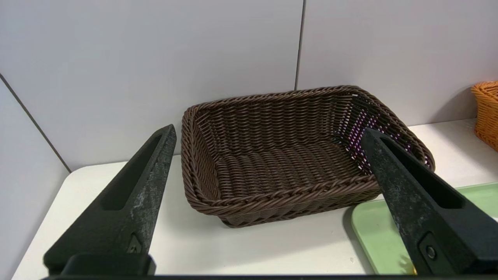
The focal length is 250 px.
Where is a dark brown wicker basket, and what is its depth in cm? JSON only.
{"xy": [296, 156], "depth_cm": 43.0}
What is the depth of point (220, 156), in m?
0.429
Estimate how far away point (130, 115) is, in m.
0.394
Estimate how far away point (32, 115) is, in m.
0.370
